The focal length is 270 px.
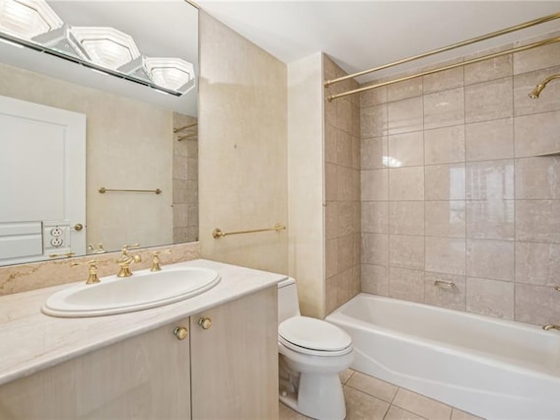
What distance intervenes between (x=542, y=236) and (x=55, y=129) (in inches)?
112

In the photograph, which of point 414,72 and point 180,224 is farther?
point 414,72

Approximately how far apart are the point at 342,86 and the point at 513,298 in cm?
210

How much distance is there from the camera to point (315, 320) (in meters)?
1.80

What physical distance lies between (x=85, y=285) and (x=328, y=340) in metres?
1.23

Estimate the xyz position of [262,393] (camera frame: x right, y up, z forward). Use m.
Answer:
(-0.07, -0.75, 1.10)

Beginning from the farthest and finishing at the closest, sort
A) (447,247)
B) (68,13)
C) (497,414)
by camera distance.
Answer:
(447,247), (497,414), (68,13)

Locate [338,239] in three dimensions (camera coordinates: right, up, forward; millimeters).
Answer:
(494, -244, 2254)

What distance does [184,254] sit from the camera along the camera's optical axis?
1.50 metres

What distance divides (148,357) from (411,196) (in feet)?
7.38

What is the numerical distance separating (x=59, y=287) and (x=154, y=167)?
2.17ft

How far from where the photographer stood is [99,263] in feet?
3.87

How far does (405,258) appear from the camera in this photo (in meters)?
2.37

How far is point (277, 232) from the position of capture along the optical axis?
7.06 ft

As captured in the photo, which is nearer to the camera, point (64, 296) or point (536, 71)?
point (64, 296)

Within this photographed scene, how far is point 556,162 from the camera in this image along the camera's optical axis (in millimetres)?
1788

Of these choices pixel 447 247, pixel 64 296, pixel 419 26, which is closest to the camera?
pixel 64 296

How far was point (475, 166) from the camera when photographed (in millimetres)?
2053

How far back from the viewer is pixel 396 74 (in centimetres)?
240

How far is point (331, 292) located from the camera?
216cm

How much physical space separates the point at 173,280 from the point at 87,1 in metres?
1.28

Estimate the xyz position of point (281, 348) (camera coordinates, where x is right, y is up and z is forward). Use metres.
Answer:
(0.01, -0.80, 1.56)
